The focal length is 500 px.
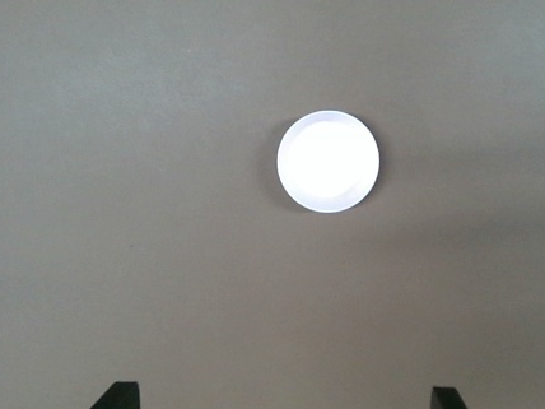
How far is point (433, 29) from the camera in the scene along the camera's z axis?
1.909 ft

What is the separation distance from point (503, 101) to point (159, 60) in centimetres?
42.0

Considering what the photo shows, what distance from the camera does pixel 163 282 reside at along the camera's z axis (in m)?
0.66

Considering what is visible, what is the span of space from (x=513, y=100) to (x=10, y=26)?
60.9cm

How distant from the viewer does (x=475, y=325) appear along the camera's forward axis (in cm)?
62.9

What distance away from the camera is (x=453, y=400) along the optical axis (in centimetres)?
13.2

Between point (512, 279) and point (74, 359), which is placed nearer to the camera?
point (512, 279)

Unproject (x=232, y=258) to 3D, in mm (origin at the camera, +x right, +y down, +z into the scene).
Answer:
(-51, 70, 644)

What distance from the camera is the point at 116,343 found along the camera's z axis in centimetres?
67.4

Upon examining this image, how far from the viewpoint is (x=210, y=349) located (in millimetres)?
665

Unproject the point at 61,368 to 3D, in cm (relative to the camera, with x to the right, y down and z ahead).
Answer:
(-28.6, 22.5, 68.7)

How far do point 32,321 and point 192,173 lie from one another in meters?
0.30

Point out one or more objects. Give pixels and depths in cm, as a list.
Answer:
- pink bowl [329,161]: 61.4 cm

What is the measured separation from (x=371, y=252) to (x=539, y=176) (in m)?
0.23

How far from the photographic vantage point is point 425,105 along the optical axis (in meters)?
0.60

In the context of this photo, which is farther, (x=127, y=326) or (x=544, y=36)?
(x=127, y=326)

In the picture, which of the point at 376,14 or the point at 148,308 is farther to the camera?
the point at 148,308

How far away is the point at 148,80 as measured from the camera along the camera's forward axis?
61.7cm
